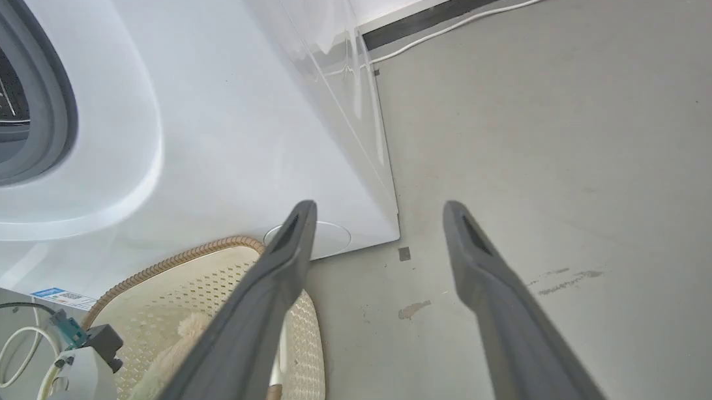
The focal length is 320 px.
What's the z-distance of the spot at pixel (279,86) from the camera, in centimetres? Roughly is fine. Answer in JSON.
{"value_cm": 23}
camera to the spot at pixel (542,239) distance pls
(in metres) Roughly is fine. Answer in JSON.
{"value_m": 0.41}
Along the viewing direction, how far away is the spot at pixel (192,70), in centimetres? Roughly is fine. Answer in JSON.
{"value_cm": 21}
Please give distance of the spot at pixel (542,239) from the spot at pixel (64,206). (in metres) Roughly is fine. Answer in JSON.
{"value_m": 0.58}
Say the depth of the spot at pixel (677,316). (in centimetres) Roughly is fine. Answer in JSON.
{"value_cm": 32}
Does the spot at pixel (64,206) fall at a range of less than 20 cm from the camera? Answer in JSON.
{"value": false}
